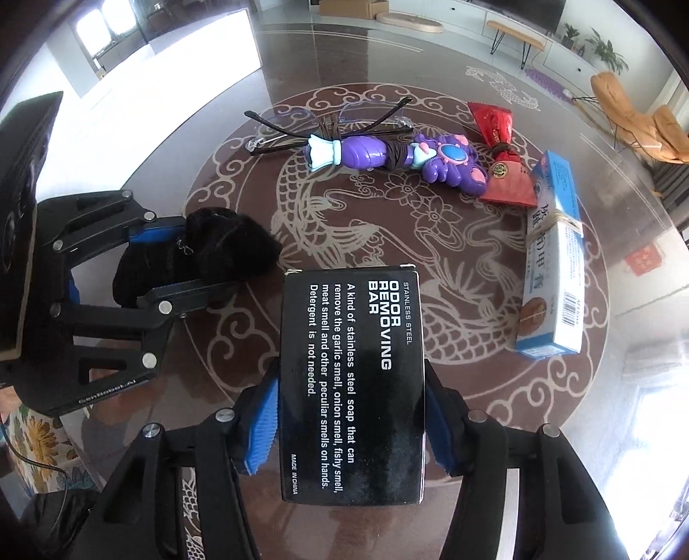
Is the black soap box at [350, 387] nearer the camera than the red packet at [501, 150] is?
yes

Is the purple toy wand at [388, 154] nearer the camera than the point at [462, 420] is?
no

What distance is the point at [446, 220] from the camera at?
0.162 m

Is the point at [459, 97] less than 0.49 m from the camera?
yes

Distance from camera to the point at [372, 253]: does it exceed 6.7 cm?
yes

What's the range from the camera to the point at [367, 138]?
0.149 m

